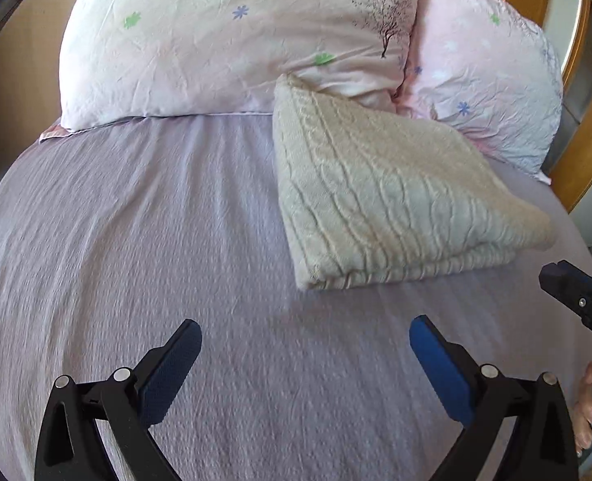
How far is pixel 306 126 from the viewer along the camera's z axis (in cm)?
16.8

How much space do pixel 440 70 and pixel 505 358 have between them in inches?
14.89

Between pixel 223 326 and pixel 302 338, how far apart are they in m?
0.043

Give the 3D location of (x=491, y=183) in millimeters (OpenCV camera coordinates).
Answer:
(189, -58, 185)

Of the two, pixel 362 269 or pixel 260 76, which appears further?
pixel 260 76

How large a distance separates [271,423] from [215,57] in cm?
32.2

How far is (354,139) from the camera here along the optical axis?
0.162 meters

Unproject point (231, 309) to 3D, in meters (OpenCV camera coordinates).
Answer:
(-0.036, 0.038, 0.132)

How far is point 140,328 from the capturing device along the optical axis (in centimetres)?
11.5

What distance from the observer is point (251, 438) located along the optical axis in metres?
0.091

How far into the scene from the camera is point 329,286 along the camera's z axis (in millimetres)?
147

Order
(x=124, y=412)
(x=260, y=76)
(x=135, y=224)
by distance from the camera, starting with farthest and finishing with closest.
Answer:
(x=260, y=76) → (x=135, y=224) → (x=124, y=412)

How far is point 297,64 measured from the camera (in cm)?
23.9

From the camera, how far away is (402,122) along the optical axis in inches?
8.23

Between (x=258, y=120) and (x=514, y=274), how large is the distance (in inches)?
13.27

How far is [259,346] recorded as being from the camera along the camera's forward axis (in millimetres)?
121

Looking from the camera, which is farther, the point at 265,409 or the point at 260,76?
the point at 260,76

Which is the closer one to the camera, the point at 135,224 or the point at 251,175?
the point at 135,224

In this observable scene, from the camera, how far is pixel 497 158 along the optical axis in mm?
366

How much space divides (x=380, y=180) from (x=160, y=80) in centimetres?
26.6

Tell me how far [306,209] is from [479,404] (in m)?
0.130

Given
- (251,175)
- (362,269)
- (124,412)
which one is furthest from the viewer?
(251,175)

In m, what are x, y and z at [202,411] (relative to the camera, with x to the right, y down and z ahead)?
(-0.046, 0.082, 0.095)
